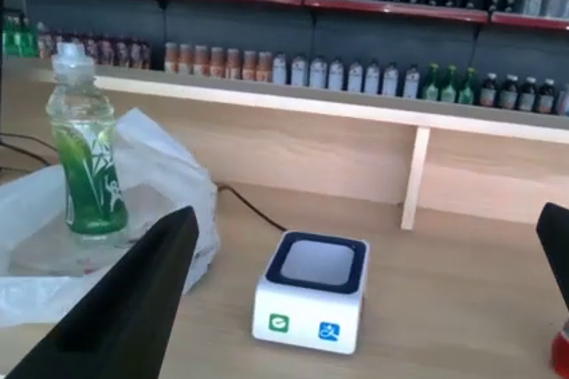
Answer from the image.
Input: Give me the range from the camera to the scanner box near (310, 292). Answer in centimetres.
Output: 34.8
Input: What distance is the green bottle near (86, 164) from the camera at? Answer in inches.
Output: 18.0
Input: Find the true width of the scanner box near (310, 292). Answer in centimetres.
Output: 8.5
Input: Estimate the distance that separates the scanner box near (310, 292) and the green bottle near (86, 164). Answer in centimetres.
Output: 29.3
